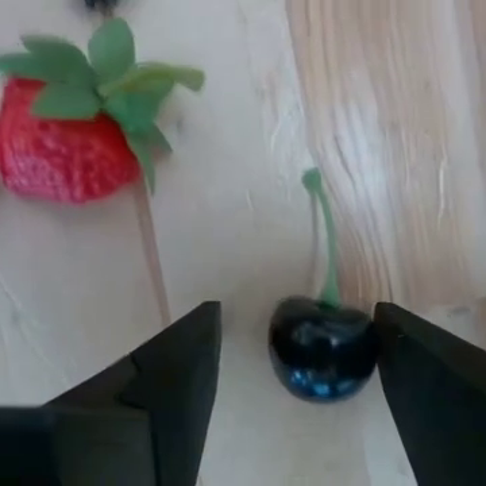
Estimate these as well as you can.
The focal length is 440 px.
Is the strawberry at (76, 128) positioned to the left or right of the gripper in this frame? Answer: left
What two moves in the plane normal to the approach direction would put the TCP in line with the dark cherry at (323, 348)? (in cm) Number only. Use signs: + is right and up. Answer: (0.4, -0.1)
